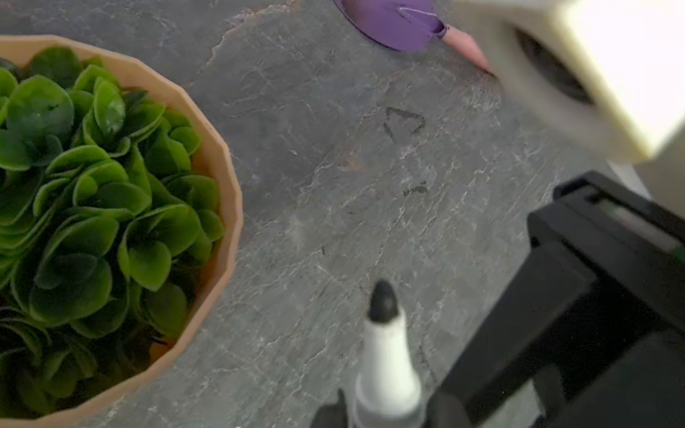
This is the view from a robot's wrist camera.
Query: is pixel x=118, y=254 behind pixel x=483, y=27 depth-wise
Reply YES or NO.
Result: YES.
Query: Camera-to-pixel x=532, y=326 range, in mm?
Result: 113 mm.
Query: When you look at this picture and think about how far things are from the camera, which would you say is nearer, pixel x=109, y=102 or pixel x=523, y=377?
Result: Pixel x=523, y=377.
Query: Could you estimate how far pixel x=11, y=358 is from the camera, in mm?
Result: 192 mm.
Query: What's the distance between pixel x=109, y=102 and pixel x=122, y=325, in mm?
Result: 81 mm.
Query: What's the camera's distance to pixel x=122, y=325, in mm?
Result: 205 mm.
Query: If I drew a straight line from pixel x=11, y=358 to pixel x=483, y=27, how long would it be, in mm?
Result: 195 mm.
